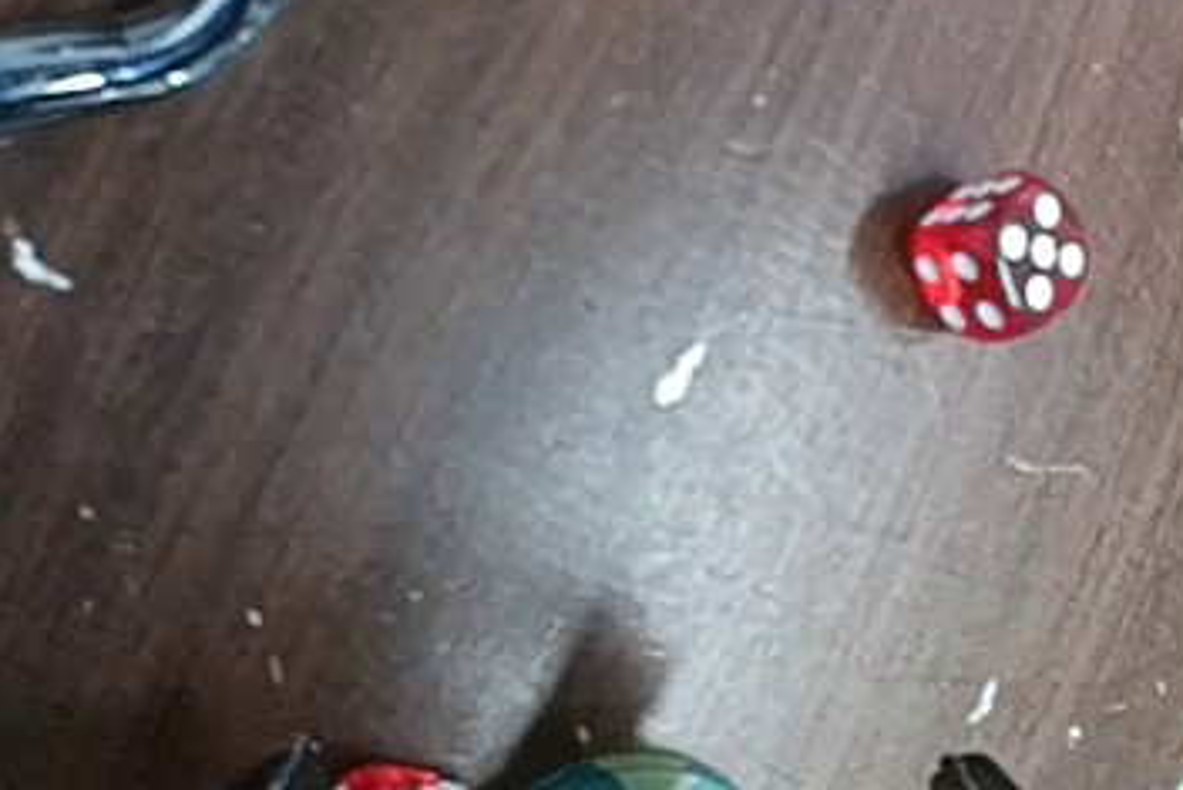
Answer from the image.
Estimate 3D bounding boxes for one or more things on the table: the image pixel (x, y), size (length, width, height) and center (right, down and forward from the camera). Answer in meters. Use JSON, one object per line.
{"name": "red die", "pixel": [999, 260], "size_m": [0.018, 0.017, 0.016], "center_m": [0.047, -0.016, 0.130]}

